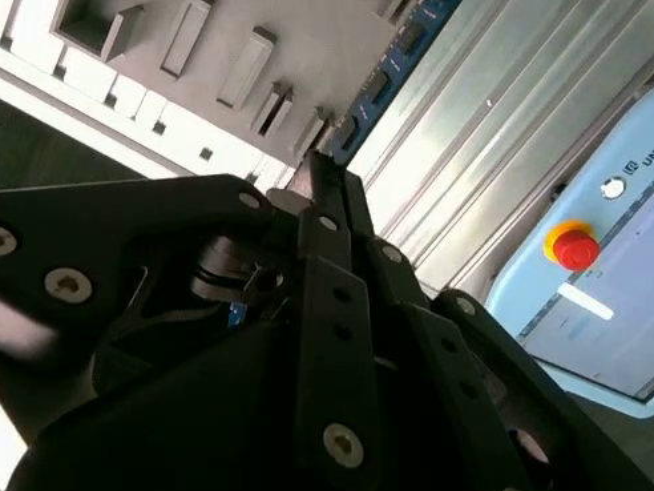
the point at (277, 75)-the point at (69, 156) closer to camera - the point at (277, 75)
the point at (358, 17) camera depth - 350 millimetres
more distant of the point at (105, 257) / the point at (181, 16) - the point at (181, 16)
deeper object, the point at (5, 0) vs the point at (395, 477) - the point at (5, 0)
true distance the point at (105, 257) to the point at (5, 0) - 357 millimetres
